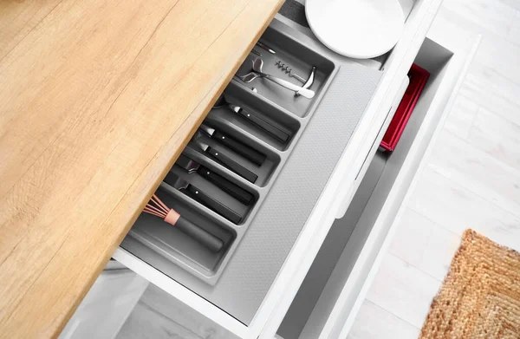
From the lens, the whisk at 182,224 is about 40.9 in away.
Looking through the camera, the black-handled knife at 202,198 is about 42.5 in away.
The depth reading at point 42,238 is 33.5 in.
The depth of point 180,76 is 37.7 in.
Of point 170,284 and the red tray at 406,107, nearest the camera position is point 170,284.
